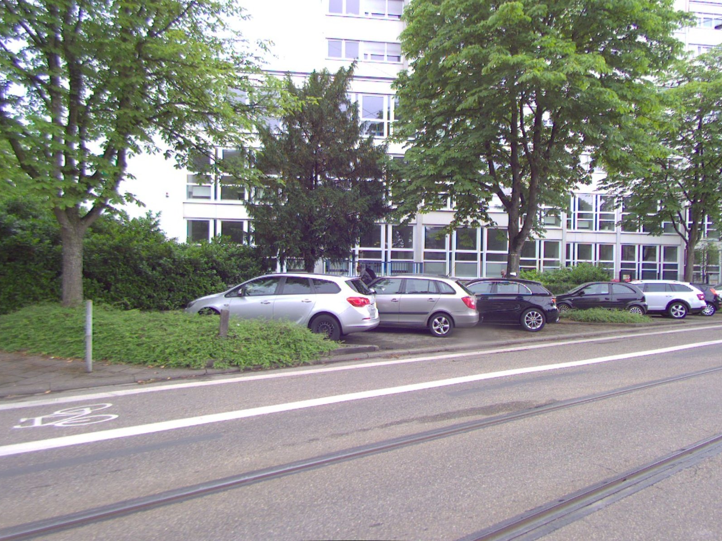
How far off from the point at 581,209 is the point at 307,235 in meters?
29.4

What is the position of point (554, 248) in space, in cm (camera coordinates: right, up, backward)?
(1460, 158, -3363)

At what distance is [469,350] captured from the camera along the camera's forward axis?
9.04 m

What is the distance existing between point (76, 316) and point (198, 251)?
20.3 feet

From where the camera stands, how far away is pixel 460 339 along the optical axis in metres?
10.5

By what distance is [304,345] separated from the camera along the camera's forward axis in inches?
321

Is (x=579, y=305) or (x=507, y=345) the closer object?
(x=507, y=345)

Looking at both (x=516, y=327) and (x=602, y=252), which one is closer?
(x=516, y=327)

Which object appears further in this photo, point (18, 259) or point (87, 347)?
point (18, 259)

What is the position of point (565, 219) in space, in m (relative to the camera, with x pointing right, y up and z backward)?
(16.45, 3.95, -35.94)

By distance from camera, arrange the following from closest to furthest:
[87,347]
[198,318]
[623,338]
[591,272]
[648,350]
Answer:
[87,347] < [198,318] < [648,350] < [623,338] < [591,272]

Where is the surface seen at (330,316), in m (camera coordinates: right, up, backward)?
(-0.66, -0.94, -9.36)

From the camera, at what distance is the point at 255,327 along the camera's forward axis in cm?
815

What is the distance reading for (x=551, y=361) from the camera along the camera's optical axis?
304 inches

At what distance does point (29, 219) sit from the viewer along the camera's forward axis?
1216cm

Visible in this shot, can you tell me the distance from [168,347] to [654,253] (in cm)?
3935

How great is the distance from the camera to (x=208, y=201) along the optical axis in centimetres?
2359

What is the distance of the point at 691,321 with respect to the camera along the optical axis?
616 inches

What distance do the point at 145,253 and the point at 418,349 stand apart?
880cm

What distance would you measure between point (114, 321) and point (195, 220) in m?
19.5

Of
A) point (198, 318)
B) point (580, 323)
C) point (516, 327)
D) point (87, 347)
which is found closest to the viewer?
point (87, 347)

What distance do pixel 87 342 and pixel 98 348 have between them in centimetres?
84

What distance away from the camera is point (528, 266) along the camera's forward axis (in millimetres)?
36945
